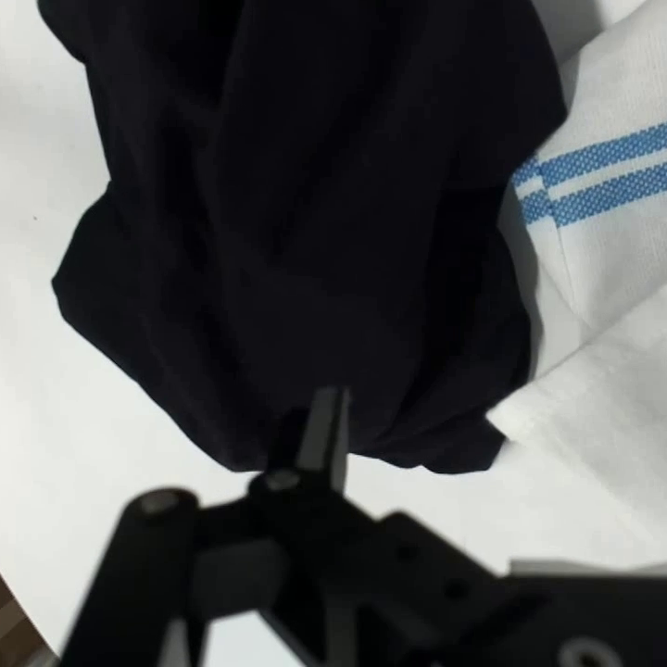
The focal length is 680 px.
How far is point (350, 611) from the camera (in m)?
0.096
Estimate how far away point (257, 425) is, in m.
0.279
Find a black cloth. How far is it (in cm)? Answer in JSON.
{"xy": [287, 265], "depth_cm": 22.7}
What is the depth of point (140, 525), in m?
0.103
